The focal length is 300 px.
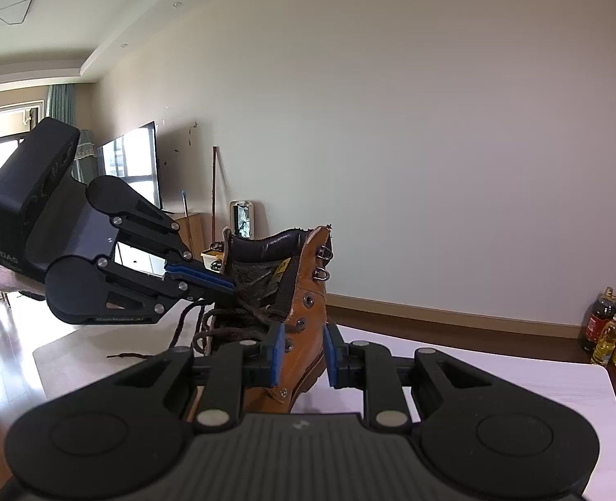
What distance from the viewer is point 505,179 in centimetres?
118.1

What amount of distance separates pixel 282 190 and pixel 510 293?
4.692ft

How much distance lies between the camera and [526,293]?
123.7cm

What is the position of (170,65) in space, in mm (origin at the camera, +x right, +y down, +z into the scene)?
(-1155, -1596, 2039)

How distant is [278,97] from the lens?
5.474 feet

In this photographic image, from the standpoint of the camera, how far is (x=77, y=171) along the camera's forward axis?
2576 millimetres

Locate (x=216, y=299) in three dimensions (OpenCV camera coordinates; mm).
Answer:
(-67, 35, 212)

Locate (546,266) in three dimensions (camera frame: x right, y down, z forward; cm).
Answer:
(117.5, 6.3, 115.2)

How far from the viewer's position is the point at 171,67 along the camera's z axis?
2.039m

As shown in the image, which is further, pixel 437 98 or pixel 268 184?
pixel 268 184

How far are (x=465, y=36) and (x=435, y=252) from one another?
1.141m

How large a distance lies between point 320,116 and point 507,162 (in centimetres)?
101.4

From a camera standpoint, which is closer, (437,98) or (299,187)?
(437,98)

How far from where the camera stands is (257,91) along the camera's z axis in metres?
1.722

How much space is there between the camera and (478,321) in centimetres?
138.7

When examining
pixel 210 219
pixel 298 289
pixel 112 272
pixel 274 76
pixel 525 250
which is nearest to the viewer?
pixel 112 272

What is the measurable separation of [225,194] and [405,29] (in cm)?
158.8

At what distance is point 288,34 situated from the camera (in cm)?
150.4

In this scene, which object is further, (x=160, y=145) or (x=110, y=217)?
(x=160, y=145)

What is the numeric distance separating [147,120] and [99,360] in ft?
8.872

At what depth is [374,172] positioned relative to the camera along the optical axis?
4.976ft

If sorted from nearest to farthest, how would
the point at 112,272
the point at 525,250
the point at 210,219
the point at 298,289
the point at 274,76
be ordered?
the point at 112,272 → the point at 298,289 → the point at 525,250 → the point at 274,76 → the point at 210,219

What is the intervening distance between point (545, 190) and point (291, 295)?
1457mm
